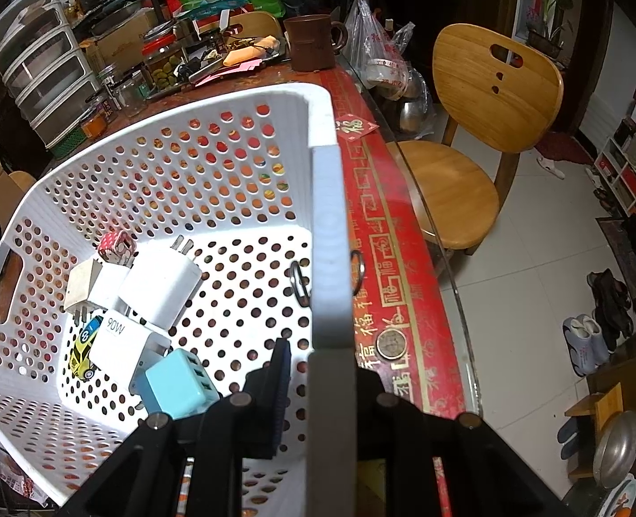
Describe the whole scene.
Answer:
A white perforated plastic basket sits on a red patterned table and holds several plugs and chargers, along with a small toy car. Black gripper jaws reach in from the bottom of the view. A wooden chair stands beside the table, and shoes lie on the pale tiled floor to the right.
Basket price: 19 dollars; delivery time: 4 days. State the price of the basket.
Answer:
The basket costs 19 dollars.
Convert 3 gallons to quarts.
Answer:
3 gallons is 12 quarts.
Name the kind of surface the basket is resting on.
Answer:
A table with a red patterned covering.
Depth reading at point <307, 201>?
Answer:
20.3cm
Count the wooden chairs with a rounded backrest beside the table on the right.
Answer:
There is one wooden chair there.
